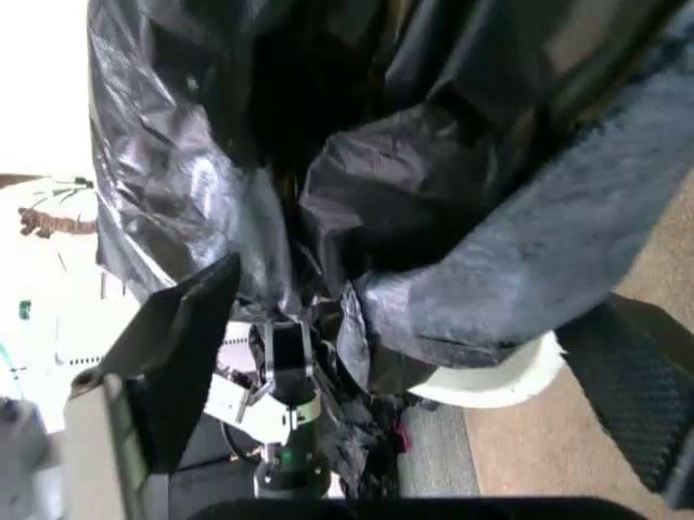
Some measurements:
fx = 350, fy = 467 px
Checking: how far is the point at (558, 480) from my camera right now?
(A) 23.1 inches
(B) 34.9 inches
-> (A)
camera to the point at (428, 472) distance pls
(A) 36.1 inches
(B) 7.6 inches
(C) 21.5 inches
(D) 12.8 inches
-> (A)
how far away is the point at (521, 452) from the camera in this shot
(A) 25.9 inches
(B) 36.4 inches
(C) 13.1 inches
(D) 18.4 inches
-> (A)
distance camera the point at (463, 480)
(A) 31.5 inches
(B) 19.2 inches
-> (A)
